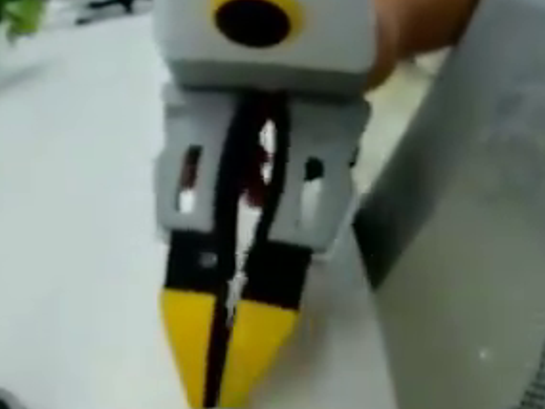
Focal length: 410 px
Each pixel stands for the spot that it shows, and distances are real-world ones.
Q: How far is the spot at pixel <505, 241> away from the spot at pixel <213, 4>?
A: 17.3 cm
Q: What's the range from the camera to the spot at pixel <505, 241>?
A: 18.3 cm
Q: How far would I have to move to get from the spot at pixel <479, 79> to the spot at pixel <479, 245> in a straight line?
A: 9.4 cm
Q: closer one? the spot at pixel <479, 245> / the spot at pixel <213, 4>
A: The spot at pixel <213, 4>
Q: Give an estimate of the distance between the spot at pixel <524, 125> and the spot at pixel <228, 50>.
A: 16.6 cm
Q: Is the spot at pixel <228, 50> farther from the camera than the spot at pixel <479, 79>?
A: No
